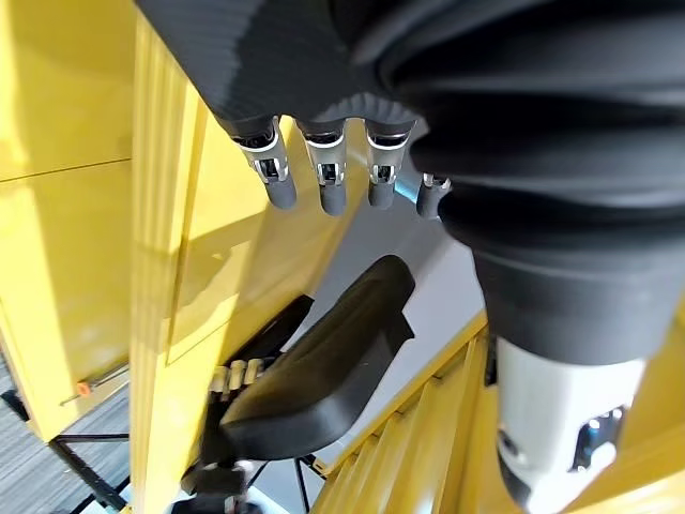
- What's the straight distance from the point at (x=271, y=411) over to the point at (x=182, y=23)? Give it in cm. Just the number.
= 26.3
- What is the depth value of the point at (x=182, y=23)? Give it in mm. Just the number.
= 67
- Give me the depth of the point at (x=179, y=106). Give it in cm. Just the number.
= 18.6
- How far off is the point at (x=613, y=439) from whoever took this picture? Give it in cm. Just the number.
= 7.3
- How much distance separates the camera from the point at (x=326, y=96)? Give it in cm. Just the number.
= 8.4
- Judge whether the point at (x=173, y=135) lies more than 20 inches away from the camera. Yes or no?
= No.
